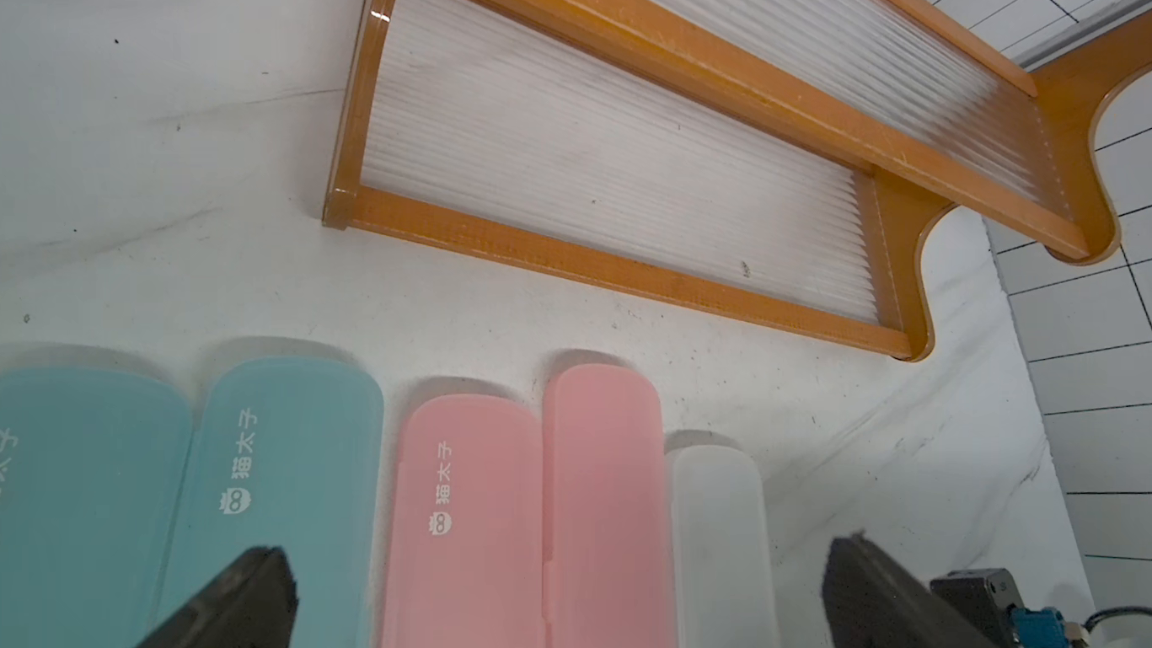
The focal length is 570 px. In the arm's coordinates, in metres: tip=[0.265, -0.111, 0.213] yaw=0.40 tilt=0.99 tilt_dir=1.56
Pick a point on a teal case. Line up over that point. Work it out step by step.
Teal case: pixel (281, 482)
Spot straight below the gripper: (316, 528)
Offset right in the image ≈ -0.017 m
Offset up in the image ≈ 0.017 m
Image right, in the arm's axes = (cos(yaw), sin(yaw)) = (cos(0.40), sin(0.40)) = (0.921, 0.389)
Image up, in the arm's axes = (-sin(yaw), cos(yaw)) = (-0.389, 0.921)
Move = offset right × image right + offset up × image up = -0.017 × (0.921, 0.389) + 0.017 × (-0.389, 0.921) = (-0.022, 0.009) m
Target = tip + move = (0.265, -0.111) + (-0.022, 0.009) = (0.243, -0.102) m
Distance to move = √((-0.022)² + 0.009²) = 0.024 m
Lined up before moving (within 0.02 m)? 0.024 ≥ 0.02, so no
